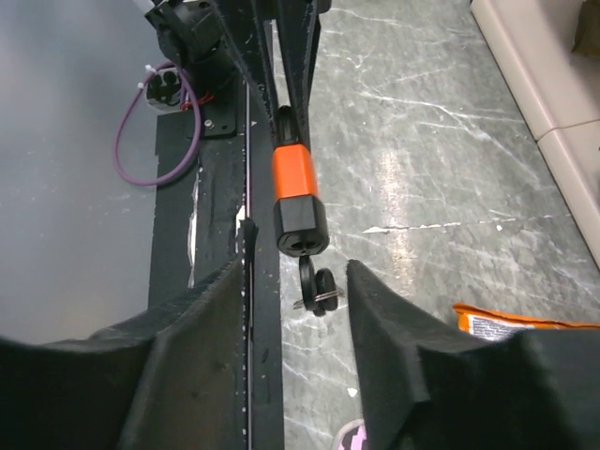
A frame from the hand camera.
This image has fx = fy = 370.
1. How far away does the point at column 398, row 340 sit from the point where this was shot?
7.0 cm.
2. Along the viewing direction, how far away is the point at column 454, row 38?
51.3 cm.
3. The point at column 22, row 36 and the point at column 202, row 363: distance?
77.7 cm.
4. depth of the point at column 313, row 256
43.2 cm.
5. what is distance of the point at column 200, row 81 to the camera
49.6 cm.
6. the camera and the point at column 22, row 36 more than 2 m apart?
No.
